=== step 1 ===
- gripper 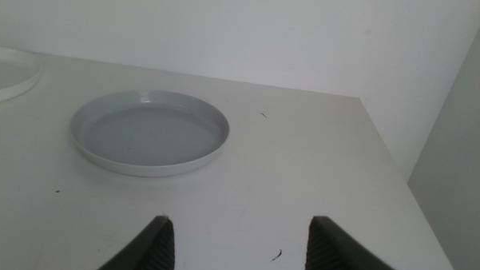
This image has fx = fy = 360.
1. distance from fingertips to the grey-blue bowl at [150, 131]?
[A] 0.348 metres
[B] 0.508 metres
[A] 0.348 metres
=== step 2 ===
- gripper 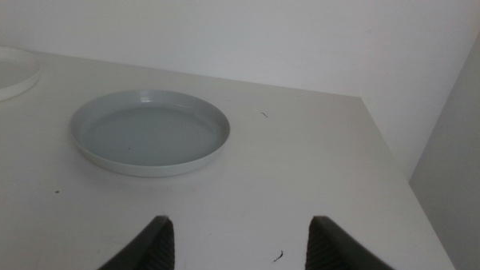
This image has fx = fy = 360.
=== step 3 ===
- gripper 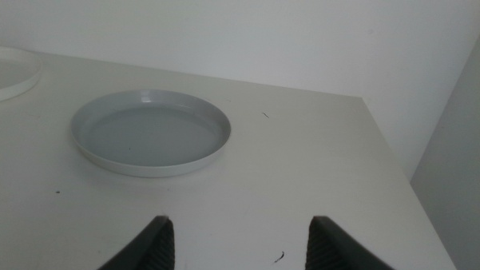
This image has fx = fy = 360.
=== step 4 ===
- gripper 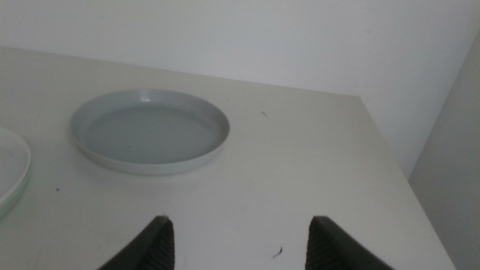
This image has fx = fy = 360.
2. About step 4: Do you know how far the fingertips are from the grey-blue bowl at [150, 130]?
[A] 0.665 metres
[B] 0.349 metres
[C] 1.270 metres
[B] 0.349 metres
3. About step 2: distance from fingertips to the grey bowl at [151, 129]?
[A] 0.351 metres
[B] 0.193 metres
[A] 0.351 metres
